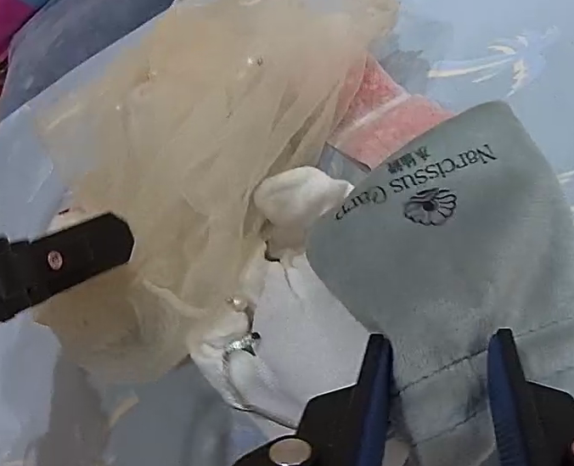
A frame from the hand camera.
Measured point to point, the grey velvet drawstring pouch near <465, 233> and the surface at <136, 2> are 53 cm apart.
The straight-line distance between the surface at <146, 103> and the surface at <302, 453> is 14 cm.
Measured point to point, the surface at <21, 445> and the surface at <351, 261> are 22 cm apart.
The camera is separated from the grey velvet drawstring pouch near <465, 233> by 13 cm.
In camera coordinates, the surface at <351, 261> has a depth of 14 cm.
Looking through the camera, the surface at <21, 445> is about 24 cm away.
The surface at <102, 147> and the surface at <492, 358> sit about 16 cm from each other.
